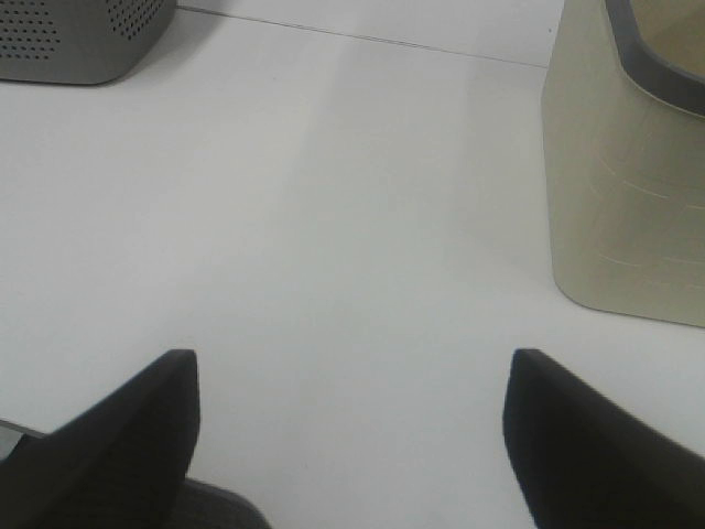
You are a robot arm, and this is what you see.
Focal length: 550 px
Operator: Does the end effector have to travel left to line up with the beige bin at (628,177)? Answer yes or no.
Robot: no
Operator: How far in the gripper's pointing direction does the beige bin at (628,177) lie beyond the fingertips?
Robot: approximately 0.157 m
